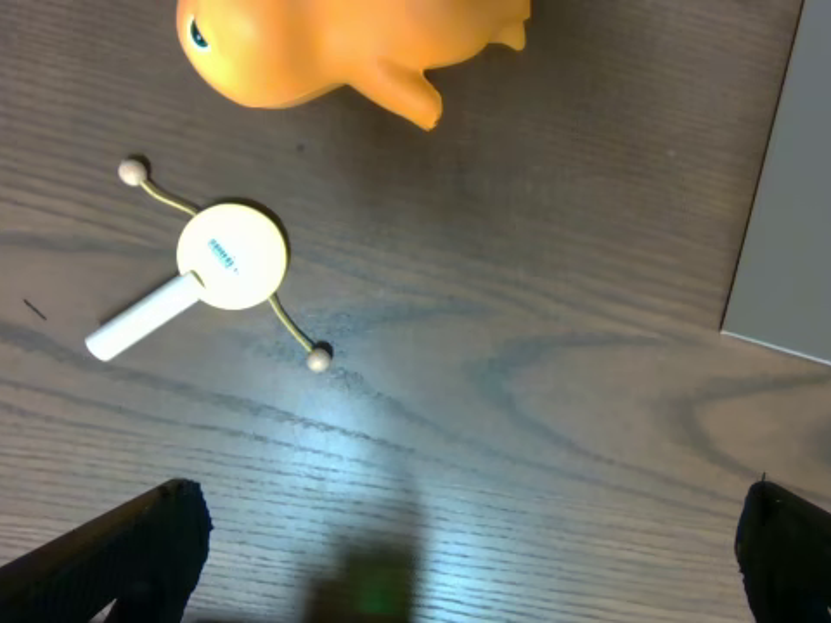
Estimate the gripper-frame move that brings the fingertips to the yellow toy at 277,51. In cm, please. left: 7.0, up: 6.8, forward: 16.1
